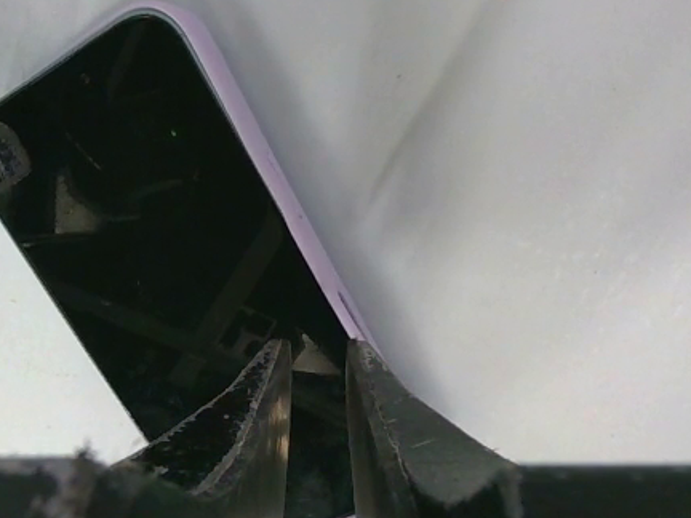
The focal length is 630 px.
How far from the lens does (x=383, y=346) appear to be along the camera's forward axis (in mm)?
179

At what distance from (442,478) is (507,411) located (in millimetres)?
110

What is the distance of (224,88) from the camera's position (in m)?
0.161

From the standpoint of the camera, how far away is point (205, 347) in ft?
0.585

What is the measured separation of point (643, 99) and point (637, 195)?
0.074ft

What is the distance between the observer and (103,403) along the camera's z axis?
199mm

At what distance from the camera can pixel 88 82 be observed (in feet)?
0.528

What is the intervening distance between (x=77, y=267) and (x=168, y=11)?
74 millimetres

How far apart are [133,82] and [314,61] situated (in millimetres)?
46

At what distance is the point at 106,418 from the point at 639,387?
6.20 inches

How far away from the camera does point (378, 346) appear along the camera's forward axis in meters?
0.179

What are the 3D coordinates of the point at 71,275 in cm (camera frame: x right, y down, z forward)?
(-7.8, 0.5, 17.9)

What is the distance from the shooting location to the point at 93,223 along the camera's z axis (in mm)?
173

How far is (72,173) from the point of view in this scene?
0.169 metres

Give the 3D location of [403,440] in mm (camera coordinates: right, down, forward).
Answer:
(8, 25, 89)

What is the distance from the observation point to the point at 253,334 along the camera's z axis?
175mm

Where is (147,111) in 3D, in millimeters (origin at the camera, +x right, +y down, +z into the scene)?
(-50, -37, 161)

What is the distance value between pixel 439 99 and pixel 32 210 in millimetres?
114
